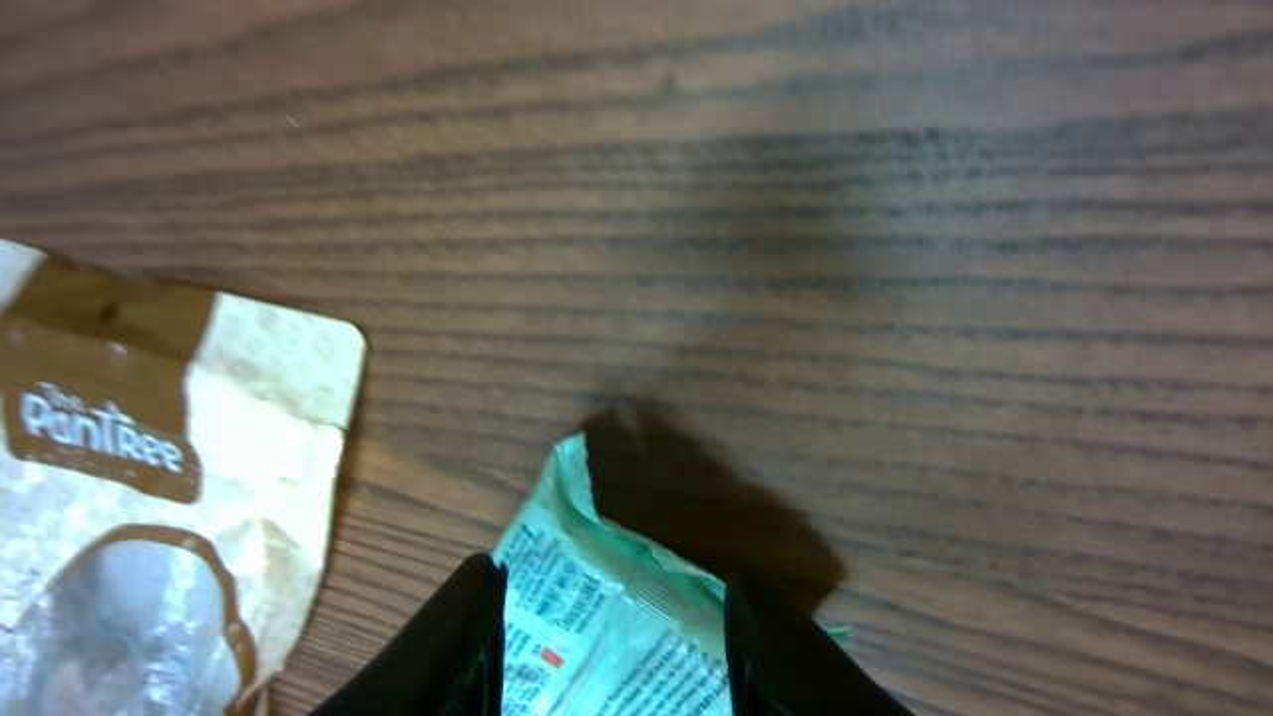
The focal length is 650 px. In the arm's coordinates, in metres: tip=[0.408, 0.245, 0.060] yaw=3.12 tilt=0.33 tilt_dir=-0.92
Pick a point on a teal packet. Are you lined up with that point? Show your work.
Teal packet: at (611, 605)
Where the gripper would land: (688, 453)
Offset right in the picture ≈ -0.010 m
Offset up in the picture ≈ -0.021 m
Picture right, in the arm's axes = (cos(yaw), sin(yaw)) = (cos(3.12), sin(3.12)) = (-1.000, 0.022)
Picture up, in the arm's axes = (-sin(yaw), cos(yaw)) = (-0.022, -1.000)
Move = offset right × picture right + offset up × picture up = -0.010 × (-1.000, 0.022) + (-0.021) × (-0.022, -1.000) = (0.010, 0.021) m
New position = tip + move = (0.408, 0.245) + (0.010, 0.021) = (0.418, 0.266) m
Distance to move = √(0.010² + 0.021²) = 0.023 m
Lined up (within 0.02 m)? 0.023 ≥ 0.02, so no
